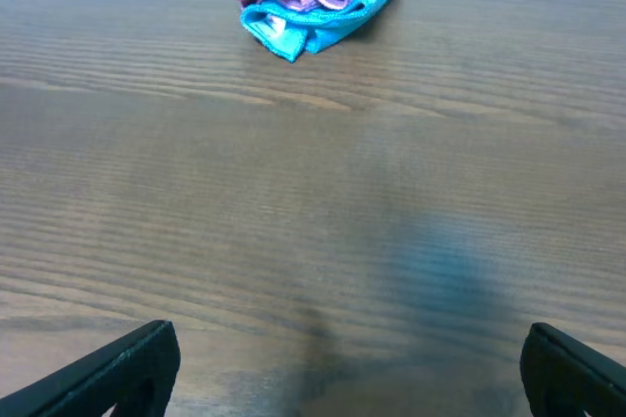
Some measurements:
How far does the hand need to go straight ahead to be even with the cloth at pixel [314, 29]? Give it in meters. Tell me briefly.
Roughly 0.290 m ahead of the tips.

How far sideways must you move the gripper to be aligned with the cloth at pixel [314, 29]? Give it in meters. Tell me briefly.
It's 0.028 m to the left.

